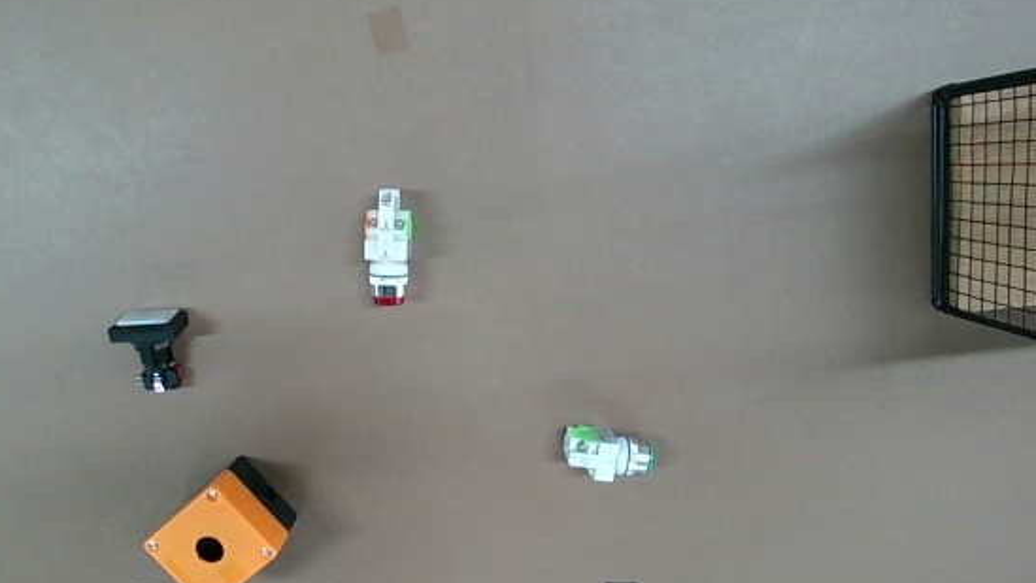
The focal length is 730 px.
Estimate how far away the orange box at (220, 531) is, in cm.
54.4
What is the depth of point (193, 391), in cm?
58.3
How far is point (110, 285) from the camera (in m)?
0.569
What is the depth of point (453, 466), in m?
0.582
